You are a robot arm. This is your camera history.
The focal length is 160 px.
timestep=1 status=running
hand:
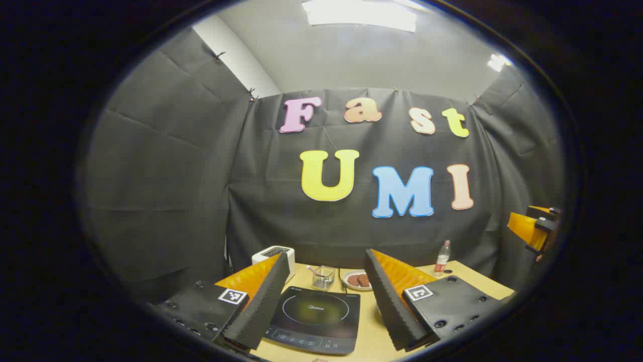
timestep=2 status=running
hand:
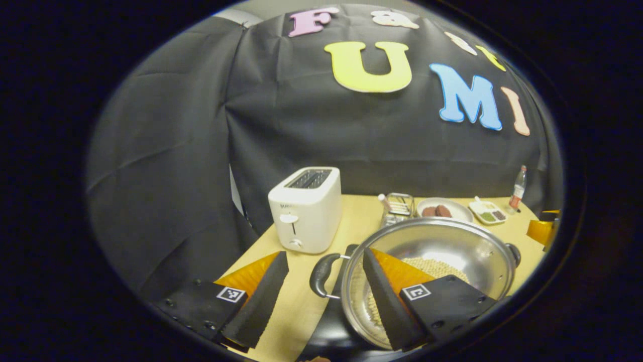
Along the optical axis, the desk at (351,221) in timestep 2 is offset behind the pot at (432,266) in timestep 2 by 28 cm.
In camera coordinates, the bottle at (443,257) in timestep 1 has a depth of 56 cm.
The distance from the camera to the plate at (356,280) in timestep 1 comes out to 66 cm.
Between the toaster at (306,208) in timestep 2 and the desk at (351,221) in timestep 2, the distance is 24 cm.
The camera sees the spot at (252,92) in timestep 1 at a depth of 123 cm.
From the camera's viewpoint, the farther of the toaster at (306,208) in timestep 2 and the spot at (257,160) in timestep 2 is the spot at (257,160) in timestep 2.
